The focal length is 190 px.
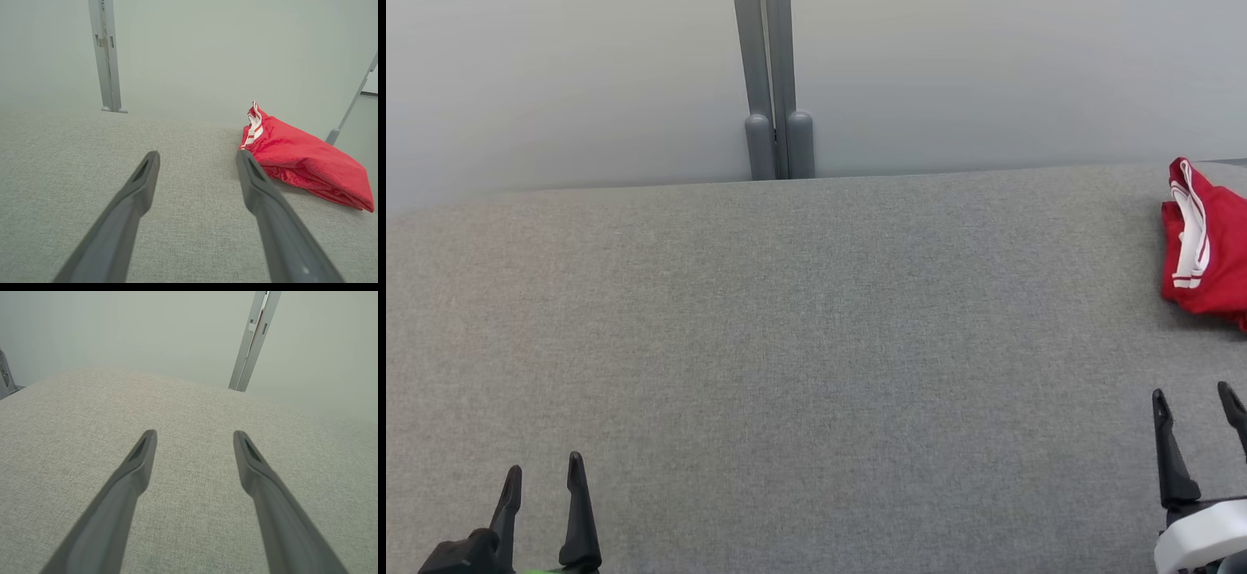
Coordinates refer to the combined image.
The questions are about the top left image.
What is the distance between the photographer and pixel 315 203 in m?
0.28

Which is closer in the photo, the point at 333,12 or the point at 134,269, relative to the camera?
the point at 134,269

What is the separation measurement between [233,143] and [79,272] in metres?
0.36

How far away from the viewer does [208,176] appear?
29.4cm

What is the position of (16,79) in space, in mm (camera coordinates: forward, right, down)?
(745, -684, -246)

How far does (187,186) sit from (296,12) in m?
0.71

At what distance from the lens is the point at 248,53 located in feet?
2.31

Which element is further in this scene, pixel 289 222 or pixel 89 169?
pixel 89 169

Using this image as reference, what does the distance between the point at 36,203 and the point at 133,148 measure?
0.15 m

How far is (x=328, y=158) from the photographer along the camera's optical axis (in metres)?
0.28

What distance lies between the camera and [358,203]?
0.27m

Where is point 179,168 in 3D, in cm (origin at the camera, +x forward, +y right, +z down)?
(30.3, -1.5, 4.2)

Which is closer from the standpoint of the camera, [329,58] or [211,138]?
[211,138]

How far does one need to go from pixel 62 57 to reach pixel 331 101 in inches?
42.51

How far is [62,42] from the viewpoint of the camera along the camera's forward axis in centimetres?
68.0

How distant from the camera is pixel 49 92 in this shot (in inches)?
30.49

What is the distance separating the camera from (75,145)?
32.2 cm
